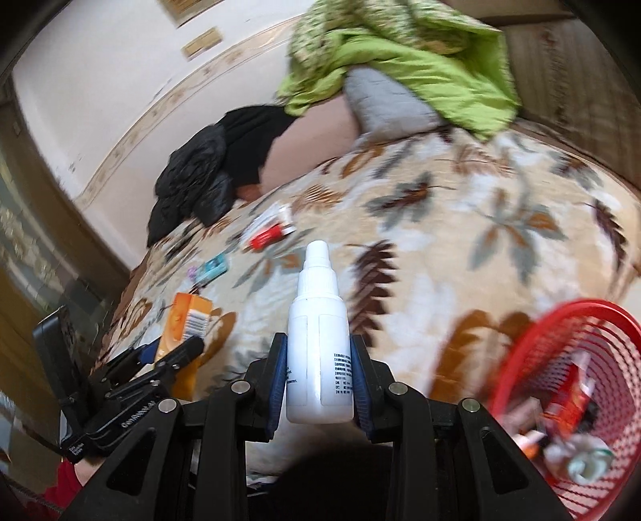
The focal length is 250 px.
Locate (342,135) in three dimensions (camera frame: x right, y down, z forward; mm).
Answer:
(83, -436, 668)

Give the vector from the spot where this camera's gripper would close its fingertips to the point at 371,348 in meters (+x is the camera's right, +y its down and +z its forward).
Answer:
(0.051, 0.030, 0.090)

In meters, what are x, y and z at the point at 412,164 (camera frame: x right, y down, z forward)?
(0.197, -0.228, 0.435)

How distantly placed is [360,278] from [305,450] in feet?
0.640

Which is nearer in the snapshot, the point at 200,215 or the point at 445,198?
the point at 445,198

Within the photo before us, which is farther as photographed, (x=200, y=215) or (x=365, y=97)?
(x=200, y=215)

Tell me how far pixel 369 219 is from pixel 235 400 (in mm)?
338

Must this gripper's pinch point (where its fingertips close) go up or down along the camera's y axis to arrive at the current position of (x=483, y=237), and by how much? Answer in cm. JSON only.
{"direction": "up", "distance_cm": 8.2}

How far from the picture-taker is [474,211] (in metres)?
0.264

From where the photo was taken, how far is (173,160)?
757mm

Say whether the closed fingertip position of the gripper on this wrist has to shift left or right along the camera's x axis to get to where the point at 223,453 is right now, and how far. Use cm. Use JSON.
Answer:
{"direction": "left", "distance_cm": 2.4}

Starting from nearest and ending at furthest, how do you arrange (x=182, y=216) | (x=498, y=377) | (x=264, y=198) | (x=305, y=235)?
(x=498, y=377) < (x=305, y=235) < (x=264, y=198) < (x=182, y=216)

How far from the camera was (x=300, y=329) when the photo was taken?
0.109 m

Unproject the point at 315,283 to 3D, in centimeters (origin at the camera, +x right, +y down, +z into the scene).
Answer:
(0.0, 0.3, 12.4)

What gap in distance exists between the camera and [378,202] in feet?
1.245

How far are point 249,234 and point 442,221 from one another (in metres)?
0.342

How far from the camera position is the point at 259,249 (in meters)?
0.454

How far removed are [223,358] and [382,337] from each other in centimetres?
20.0

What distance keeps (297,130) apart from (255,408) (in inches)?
30.69

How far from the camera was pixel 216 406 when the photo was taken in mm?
65

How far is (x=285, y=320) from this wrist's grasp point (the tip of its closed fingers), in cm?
16.5

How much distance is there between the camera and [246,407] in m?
0.071

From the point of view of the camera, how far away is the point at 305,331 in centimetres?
10.8

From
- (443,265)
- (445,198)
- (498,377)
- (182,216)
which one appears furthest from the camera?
(182,216)

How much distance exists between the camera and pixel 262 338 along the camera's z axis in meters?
0.287

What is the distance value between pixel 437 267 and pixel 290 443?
233 mm

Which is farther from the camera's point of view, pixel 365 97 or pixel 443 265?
pixel 365 97
